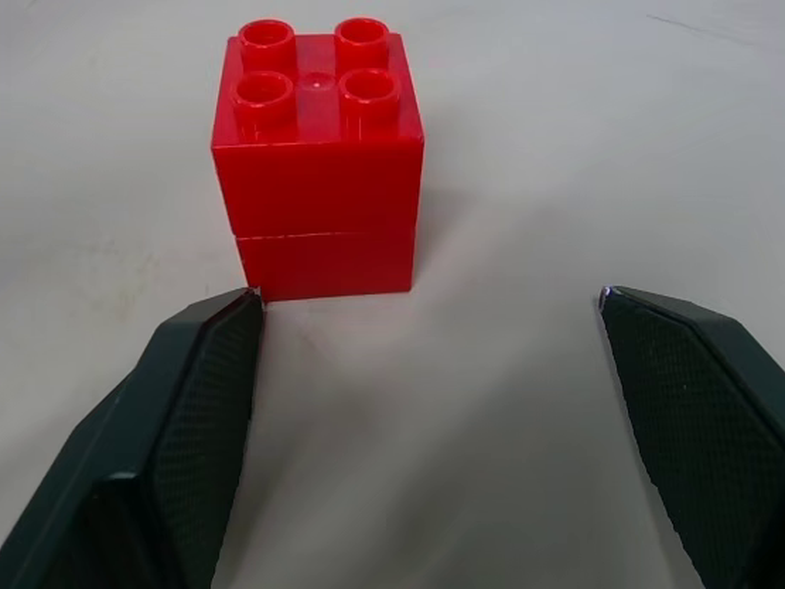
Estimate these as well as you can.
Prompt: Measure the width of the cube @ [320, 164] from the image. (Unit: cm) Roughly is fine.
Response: Around 3 cm

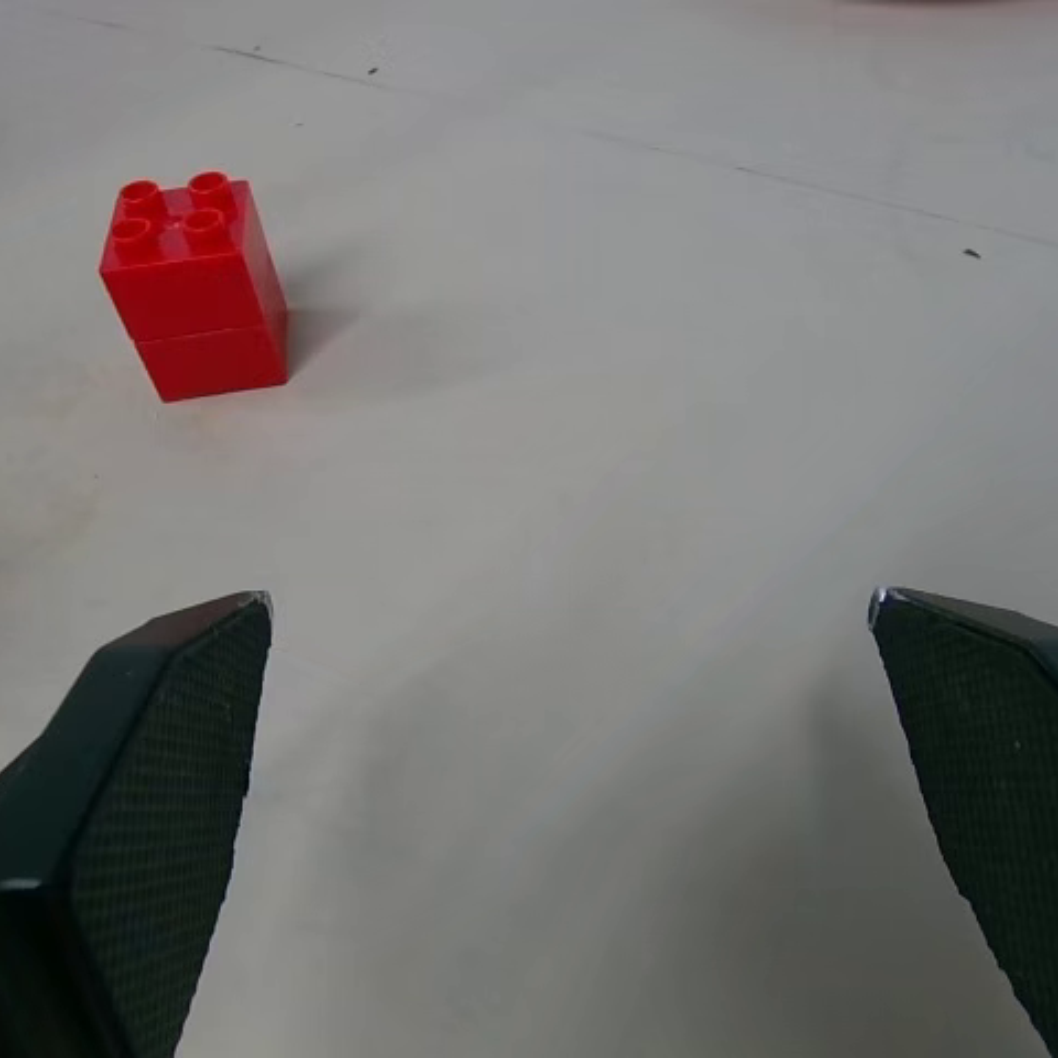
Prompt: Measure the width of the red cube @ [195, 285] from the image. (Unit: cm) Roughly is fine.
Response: Around 4 cm

